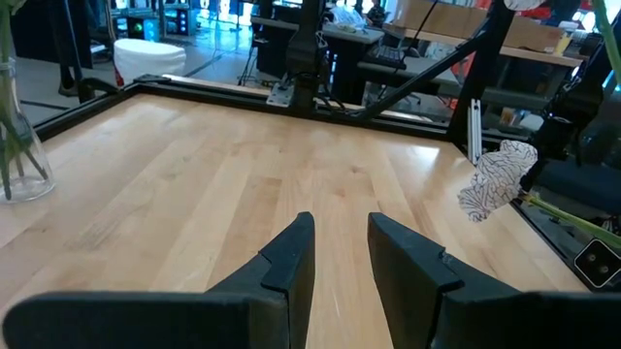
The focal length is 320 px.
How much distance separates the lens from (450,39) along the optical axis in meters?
2.09

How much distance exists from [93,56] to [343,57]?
12.269 feet

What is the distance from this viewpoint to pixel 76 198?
1.176ft

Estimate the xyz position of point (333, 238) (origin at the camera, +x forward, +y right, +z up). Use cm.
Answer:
(37.0, 2.4, -7.1)

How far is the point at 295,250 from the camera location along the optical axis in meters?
0.08

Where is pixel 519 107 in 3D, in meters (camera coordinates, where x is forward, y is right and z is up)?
(2.433, 1.613, 0.556)

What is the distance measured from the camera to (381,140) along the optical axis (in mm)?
674

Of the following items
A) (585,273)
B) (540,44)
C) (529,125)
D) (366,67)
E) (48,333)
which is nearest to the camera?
(48,333)

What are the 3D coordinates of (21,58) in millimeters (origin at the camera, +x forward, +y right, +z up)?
(3365, -3144, 1292)

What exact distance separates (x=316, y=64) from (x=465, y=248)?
453mm

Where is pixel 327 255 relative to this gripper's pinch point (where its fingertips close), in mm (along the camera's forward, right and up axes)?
(234, 6, -65)

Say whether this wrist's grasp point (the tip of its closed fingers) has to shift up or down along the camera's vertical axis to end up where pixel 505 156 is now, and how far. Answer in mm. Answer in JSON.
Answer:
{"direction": "up", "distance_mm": 27}

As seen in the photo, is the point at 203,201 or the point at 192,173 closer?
the point at 203,201

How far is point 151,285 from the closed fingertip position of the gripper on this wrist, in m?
0.24

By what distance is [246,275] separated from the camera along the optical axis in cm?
6.5

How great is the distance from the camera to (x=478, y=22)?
2027 millimetres

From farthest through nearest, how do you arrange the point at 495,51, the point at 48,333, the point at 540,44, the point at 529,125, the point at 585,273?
the point at 540,44, the point at 529,125, the point at 495,51, the point at 585,273, the point at 48,333

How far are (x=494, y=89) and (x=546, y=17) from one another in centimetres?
65.9

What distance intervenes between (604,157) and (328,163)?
6.522ft

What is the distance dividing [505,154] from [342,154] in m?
0.47

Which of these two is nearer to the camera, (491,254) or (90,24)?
(491,254)

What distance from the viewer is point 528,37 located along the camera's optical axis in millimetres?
2249

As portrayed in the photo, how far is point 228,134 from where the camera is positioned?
22.64 inches

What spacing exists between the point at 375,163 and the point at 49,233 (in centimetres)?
46.2

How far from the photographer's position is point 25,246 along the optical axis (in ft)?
0.95

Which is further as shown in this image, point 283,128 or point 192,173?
point 283,128

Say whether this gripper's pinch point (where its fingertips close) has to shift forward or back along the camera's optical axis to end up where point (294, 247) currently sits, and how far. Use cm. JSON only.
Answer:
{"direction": "back", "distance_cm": 3.1}
